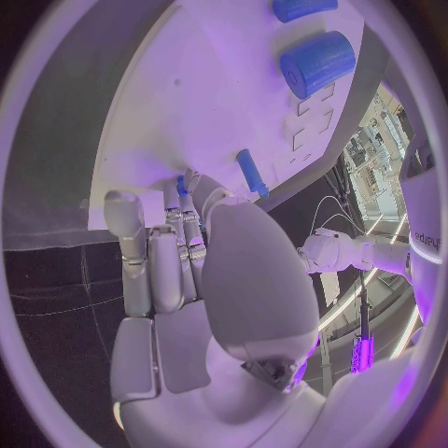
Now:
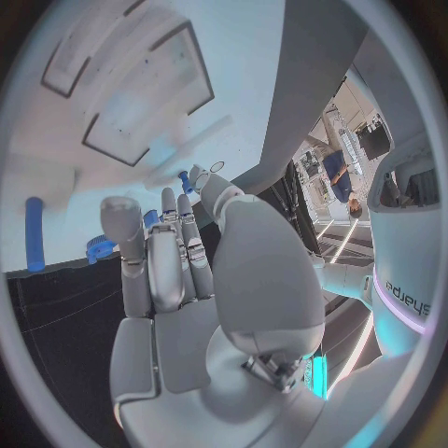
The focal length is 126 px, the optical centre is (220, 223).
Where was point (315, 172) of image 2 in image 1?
[362, 160]
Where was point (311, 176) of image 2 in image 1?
[358, 165]
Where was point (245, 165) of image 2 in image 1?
[316, 155]
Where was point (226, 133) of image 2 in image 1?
[317, 136]
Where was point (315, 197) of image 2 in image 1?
[363, 188]
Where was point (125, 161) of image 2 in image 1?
[293, 146]
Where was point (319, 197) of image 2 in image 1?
[367, 188]
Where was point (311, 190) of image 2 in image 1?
[358, 181]
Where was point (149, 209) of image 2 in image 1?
[263, 182]
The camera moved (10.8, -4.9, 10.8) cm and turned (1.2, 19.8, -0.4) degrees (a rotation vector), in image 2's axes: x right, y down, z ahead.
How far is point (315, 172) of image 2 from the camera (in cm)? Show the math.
Match in image 1: (362, 160)
Lens distortion: too large to triangulate
Estimated depth ≈ 268.7 cm
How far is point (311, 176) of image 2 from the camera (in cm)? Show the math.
Match in image 1: (358, 165)
Lens distortion: too large to triangulate
Estimated depth ≈ 274.3 cm
